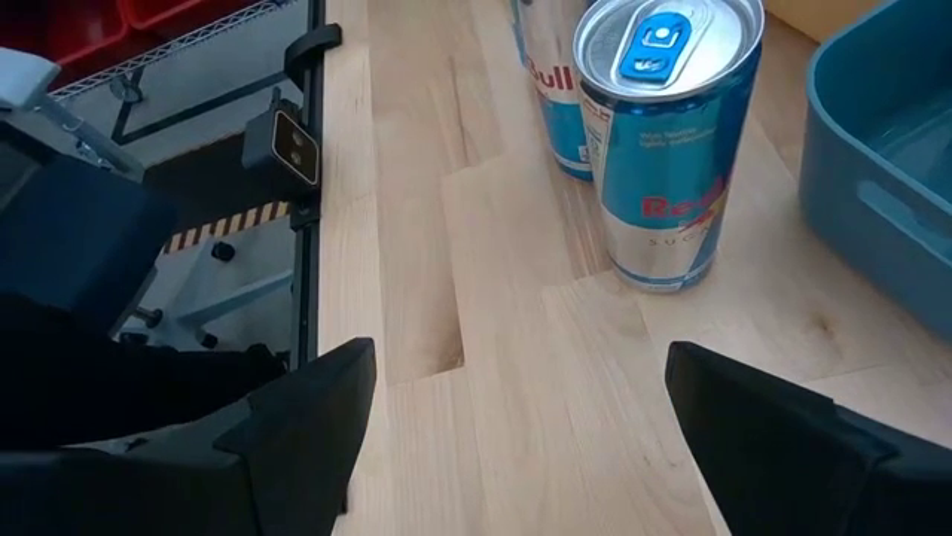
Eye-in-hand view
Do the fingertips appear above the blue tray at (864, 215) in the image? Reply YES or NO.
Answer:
NO.
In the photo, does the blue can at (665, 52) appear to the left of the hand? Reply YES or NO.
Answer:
NO.
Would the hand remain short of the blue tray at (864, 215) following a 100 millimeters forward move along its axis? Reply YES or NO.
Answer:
NO.
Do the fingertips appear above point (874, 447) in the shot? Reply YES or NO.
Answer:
YES.
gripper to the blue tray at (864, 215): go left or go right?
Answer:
Right.
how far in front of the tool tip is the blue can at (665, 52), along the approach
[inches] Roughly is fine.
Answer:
2 inches.
